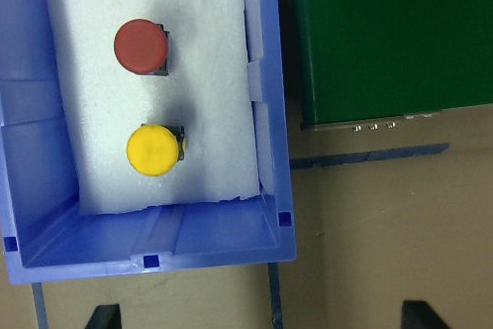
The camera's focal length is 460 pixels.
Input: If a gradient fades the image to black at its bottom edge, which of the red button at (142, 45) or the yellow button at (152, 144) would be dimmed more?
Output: the yellow button
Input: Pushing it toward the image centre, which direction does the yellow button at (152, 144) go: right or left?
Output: right
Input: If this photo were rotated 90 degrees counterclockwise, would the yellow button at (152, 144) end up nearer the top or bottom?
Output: bottom
